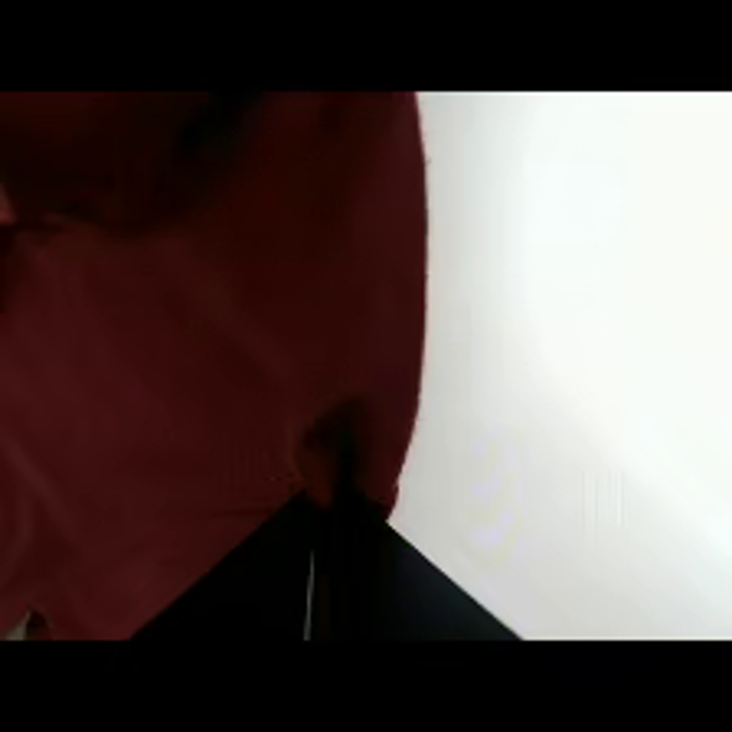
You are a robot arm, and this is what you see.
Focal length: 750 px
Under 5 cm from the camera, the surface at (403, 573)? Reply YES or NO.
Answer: NO
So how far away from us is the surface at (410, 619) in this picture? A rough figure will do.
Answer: Depth: 4 in.
